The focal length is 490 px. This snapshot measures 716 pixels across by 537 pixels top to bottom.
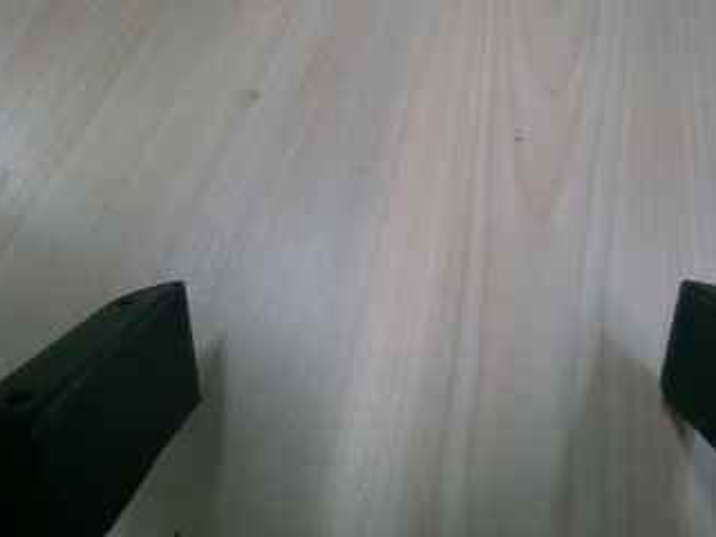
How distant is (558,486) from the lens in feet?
0.29

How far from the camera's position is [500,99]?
131 mm

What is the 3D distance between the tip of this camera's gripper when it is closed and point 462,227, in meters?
0.02

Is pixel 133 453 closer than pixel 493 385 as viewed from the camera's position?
Yes

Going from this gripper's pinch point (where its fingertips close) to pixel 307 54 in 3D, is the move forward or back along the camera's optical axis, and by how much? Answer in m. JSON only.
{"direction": "forward", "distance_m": 0.028}

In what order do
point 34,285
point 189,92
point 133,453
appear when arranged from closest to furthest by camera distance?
point 133,453, point 34,285, point 189,92

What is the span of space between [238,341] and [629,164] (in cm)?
10.5

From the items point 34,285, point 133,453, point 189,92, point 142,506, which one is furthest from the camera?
point 189,92

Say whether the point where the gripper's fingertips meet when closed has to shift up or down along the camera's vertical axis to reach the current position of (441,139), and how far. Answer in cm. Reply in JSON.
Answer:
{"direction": "up", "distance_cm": 4.1}

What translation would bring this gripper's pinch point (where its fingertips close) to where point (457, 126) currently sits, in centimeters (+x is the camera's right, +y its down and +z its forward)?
(1.1, -4.5, 1.4)

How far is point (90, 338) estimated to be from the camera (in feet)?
0.21

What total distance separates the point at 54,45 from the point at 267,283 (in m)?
0.10

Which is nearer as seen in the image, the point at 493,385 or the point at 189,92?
the point at 493,385

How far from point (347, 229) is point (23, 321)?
0.239 feet

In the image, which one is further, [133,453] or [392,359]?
[392,359]

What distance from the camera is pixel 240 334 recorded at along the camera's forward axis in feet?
0.34

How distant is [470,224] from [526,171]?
0.87 inches

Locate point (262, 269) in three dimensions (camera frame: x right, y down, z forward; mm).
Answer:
(-21, 0, 111)

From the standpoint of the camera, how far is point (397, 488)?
0.294ft

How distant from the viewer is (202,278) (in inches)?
4.33

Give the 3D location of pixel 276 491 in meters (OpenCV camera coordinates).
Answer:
(-0.015, 0.041, 0.090)

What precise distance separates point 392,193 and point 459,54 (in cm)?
5.3

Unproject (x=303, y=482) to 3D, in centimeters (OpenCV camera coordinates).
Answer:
(-1.0, 4.0, 9.1)

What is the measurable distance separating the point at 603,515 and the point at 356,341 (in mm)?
56

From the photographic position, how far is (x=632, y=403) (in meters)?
0.10

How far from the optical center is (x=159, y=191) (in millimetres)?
121

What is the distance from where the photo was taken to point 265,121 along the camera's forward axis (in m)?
0.13
